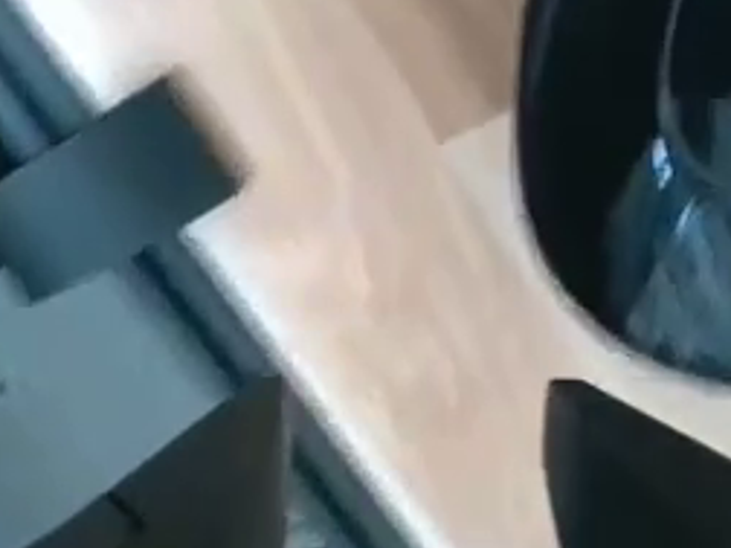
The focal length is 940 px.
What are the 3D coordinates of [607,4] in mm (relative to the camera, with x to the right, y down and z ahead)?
(31, -35, 121)

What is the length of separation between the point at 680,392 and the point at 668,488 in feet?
0.328

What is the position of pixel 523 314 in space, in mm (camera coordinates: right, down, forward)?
(29, 7, 173)

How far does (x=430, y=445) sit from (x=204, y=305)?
2.13 inches

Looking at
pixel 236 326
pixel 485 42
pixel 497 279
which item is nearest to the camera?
pixel 485 42

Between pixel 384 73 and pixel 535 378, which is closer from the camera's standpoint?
pixel 384 73

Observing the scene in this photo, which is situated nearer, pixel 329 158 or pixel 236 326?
pixel 329 158

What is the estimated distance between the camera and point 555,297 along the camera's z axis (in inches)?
6.67

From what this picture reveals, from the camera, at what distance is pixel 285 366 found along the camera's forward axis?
0.633 ft

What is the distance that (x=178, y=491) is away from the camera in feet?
0.247

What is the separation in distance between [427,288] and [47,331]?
0.300ft

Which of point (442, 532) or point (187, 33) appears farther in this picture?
point (442, 532)

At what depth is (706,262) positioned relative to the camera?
132 mm

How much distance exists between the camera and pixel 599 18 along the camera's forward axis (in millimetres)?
122

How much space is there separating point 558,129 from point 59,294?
115 mm

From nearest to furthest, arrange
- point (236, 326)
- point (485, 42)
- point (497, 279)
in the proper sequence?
point (485, 42) < point (497, 279) < point (236, 326)

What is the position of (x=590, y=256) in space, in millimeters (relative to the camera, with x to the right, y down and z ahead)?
(32, -3, 137)

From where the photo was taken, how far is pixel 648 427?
9.1cm

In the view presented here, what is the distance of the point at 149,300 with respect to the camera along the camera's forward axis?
193 millimetres

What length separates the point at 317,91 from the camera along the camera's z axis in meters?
0.162

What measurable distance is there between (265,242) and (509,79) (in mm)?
56

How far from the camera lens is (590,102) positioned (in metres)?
0.126

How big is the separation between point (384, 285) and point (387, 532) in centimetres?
6.3
